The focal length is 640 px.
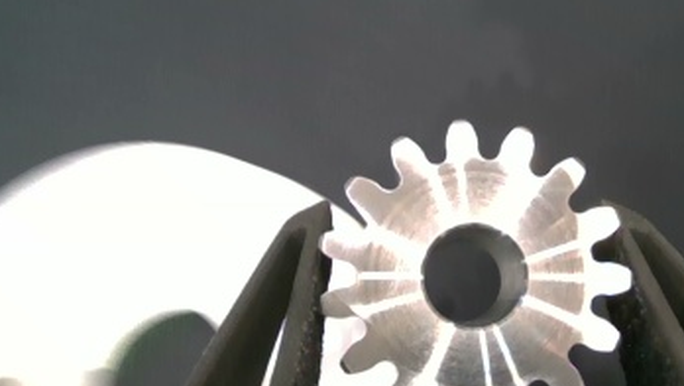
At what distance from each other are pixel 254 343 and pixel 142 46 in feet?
0.450

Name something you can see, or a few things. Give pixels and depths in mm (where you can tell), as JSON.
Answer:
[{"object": "plate", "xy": [61, 270], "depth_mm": 189}, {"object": "round bore", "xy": [478, 276]}]

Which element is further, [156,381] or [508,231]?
[156,381]

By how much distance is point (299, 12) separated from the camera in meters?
0.199

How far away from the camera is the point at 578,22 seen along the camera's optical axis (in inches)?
7.44

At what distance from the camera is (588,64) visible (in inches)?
7.38

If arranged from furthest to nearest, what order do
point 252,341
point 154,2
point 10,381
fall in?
point 154,2 → point 10,381 → point 252,341

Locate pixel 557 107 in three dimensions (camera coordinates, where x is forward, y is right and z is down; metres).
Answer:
(0.187, 0.064, -0.025)

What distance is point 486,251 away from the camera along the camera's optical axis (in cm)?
10.0

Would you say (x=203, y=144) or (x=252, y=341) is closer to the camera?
(x=252, y=341)

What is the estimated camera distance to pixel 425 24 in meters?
0.194

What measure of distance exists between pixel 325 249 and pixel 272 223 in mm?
85

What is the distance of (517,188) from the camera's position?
96mm

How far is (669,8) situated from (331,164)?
111 millimetres

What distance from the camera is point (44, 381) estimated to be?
186mm

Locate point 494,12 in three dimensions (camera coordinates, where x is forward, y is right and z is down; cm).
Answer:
(19.2, 4.6, -5.3)

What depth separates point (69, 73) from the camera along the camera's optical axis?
20.4 centimetres

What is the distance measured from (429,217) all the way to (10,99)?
0.159 meters
